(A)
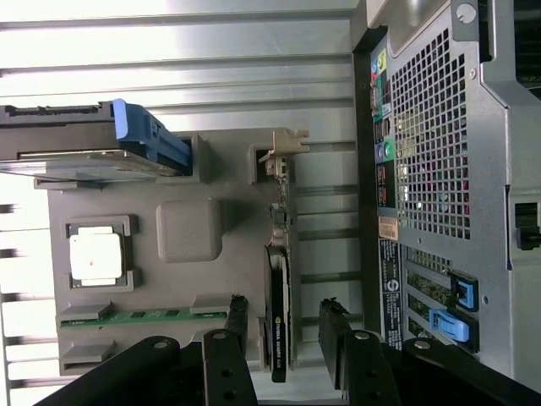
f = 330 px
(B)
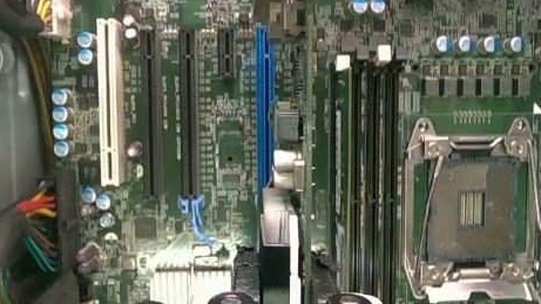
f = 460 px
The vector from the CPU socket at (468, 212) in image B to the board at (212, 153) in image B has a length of 14.7cm.
